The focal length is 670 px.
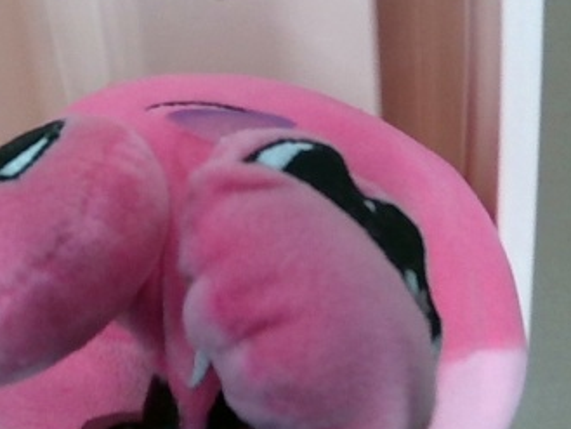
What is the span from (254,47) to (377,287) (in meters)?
0.26

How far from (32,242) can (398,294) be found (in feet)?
0.18

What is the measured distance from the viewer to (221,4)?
0.33m

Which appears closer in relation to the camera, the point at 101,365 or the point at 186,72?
the point at 101,365

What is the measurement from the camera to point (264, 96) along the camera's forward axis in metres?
0.15

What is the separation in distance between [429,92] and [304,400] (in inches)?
10.44

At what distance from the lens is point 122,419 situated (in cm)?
13.1

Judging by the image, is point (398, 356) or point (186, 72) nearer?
point (398, 356)

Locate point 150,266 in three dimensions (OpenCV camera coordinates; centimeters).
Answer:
(-2.3, 0.9, 11.4)

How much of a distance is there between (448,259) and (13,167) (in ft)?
0.34

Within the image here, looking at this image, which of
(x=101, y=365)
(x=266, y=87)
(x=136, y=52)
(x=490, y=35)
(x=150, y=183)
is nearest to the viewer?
(x=150, y=183)

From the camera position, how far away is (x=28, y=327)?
0.10m

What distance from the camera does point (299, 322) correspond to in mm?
96

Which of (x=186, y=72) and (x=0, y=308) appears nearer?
(x=0, y=308)

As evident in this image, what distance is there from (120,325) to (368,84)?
24.1 centimetres

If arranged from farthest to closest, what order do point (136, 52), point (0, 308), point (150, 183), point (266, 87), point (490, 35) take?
point (136, 52), point (490, 35), point (266, 87), point (150, 183), point (0, 308)

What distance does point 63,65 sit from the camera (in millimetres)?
346

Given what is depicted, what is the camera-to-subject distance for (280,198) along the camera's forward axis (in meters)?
0.10

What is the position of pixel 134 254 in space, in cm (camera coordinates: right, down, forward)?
(-2.4, 0.6, 10.8)

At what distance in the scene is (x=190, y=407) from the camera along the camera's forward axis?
0.416 ft

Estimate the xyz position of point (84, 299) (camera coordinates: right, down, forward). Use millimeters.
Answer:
(-30, 13, 102)

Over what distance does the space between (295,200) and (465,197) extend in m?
0.08

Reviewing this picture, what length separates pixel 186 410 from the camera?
127mm
